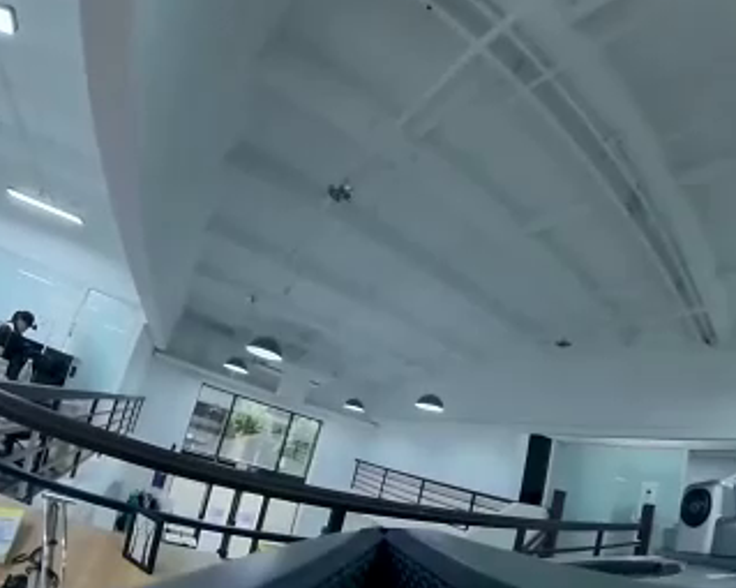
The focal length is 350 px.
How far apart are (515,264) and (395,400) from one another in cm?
423.9

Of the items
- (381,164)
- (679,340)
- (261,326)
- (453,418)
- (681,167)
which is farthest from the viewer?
(261,326)

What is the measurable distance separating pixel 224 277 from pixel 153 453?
556.7 centimetres

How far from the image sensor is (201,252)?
5.580 metres

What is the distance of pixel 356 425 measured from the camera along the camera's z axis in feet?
23.493

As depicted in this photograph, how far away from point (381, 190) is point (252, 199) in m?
1.664

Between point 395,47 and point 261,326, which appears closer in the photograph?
point 395,47

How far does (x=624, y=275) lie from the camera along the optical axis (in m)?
3.470

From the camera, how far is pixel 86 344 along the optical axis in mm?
4345

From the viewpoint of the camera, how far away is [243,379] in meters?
6.499

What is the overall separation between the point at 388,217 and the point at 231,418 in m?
4.854

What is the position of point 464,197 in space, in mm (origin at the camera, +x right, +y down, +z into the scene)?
(928, -958, 3320)

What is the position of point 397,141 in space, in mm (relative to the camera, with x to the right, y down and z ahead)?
(251, -1325, 2962)

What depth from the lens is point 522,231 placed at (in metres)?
3.444

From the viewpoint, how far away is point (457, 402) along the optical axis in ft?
21.056

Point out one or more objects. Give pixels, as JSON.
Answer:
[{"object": "lamp", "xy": [35, 559]}]

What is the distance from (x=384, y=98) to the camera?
2.628 meters

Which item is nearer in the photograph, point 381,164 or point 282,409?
point 381,164
